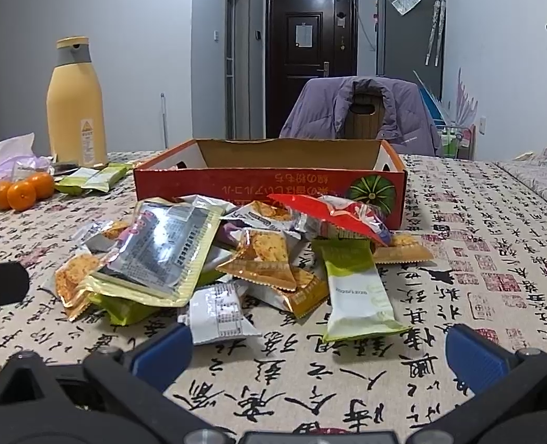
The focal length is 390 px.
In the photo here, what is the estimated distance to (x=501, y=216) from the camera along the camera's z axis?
0.47 m

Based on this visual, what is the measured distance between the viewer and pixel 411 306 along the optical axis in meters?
0.29

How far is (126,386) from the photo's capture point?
7.1 cm

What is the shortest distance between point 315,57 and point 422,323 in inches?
194.72

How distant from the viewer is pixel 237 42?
13.129ft

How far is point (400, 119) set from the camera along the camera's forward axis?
4.361ft

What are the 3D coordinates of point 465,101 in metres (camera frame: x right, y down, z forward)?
(1.217, -0.796, 2.211)

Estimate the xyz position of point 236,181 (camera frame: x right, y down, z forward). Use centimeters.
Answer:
(-4.3, -4.6, 44.5)

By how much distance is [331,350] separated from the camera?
248 millimetres

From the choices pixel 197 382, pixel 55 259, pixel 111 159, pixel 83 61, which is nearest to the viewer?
pixel 197 382

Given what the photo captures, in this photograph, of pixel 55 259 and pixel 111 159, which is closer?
pixel 55 259

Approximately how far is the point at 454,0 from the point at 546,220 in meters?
2.63

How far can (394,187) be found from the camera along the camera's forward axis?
0.42m

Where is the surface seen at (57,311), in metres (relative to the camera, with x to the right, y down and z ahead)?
(-0.191, 0.075, 0.297)

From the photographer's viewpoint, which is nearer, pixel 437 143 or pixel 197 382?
pixel 197 382

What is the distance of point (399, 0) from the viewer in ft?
8.98

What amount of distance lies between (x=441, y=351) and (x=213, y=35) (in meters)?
3.54

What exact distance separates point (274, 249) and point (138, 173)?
24.2 cm

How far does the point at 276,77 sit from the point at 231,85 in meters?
1.18

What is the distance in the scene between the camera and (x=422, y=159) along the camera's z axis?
2.692 ft

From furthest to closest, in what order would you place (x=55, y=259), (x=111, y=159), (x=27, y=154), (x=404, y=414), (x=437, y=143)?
1. (x=437, y=143)
2. (x=111, y=159)
3. (x=27, y=154)
4. (x=55, y=259)
5. (x=404, y=414)

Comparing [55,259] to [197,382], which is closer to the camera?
[197,382]

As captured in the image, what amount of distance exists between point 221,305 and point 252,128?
4616 millimetres
